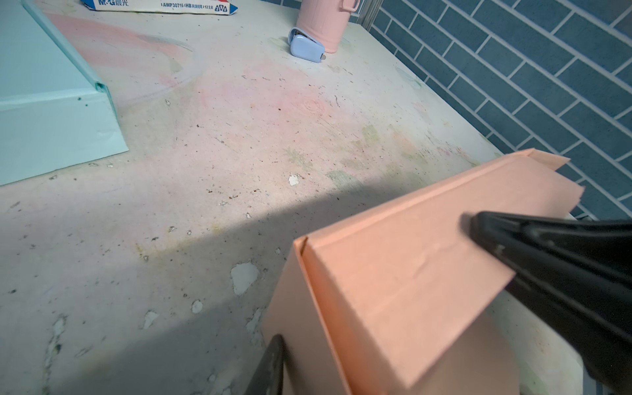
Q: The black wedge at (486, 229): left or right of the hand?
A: Looks like right.
